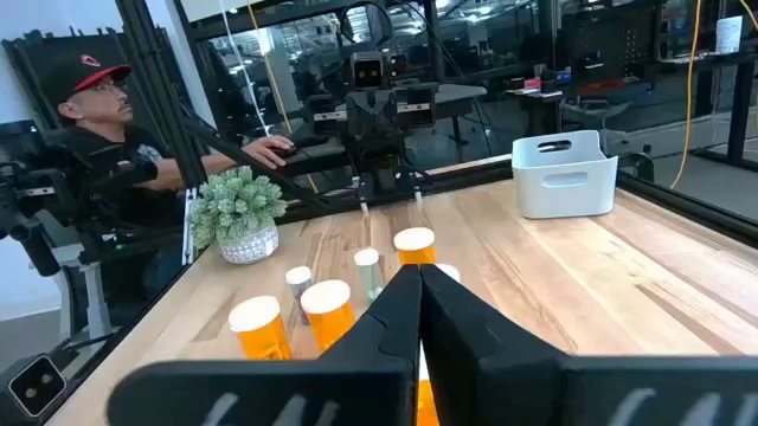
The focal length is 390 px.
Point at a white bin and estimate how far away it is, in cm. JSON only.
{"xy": [564, 179], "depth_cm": 52.7}
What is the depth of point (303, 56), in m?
3.340
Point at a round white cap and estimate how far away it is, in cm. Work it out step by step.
Pixel: (254, 314)
Edge pixels: (228, 322), (279, 305)
Apparent span = sqrt((279 - 228)^2 + (322 - 305)^2) = 54 px
Physical span: about 4.6 cm
Distance from the camera = focal length * physical span / apparent span = 390 * 4.6 / 54 = 33.2 cm
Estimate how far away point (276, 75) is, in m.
3.410
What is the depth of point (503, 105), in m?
3.332
